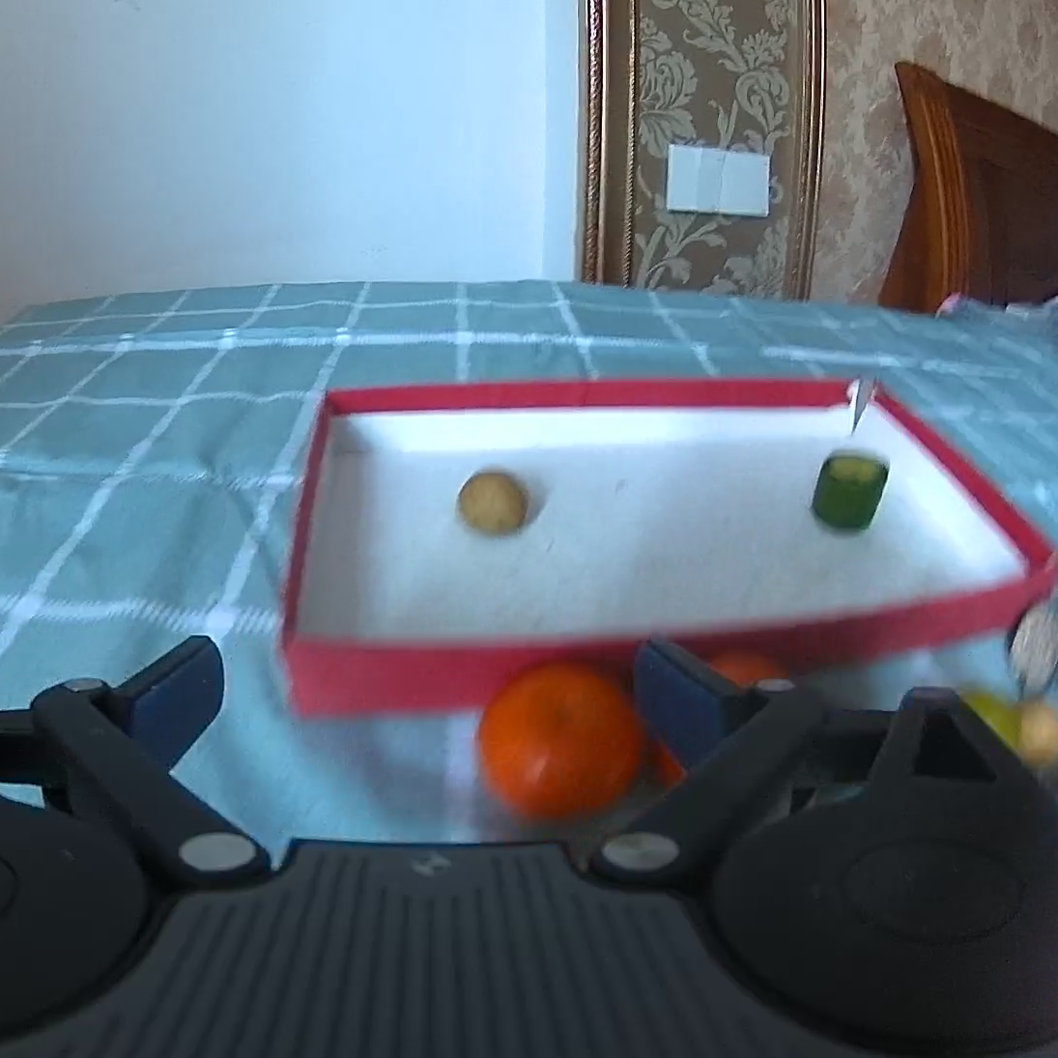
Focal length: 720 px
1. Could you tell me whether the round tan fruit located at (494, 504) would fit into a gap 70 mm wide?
yes
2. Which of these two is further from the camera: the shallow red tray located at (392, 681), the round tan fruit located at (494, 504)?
the round tan fruit
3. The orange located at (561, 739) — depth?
approximately 17.0 cm
